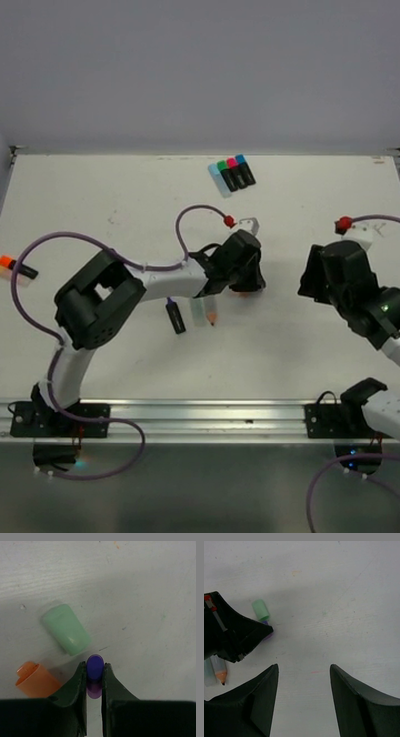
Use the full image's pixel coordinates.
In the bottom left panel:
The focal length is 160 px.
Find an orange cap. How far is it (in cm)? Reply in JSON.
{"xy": [36, 679], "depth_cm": 12.1}
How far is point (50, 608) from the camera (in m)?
0.134
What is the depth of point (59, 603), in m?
0.137
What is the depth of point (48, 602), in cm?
13.3
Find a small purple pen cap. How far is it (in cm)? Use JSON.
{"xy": [94, 665], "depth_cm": 12.9}
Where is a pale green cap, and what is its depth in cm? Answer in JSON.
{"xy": [65, 629], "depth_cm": 12.6}
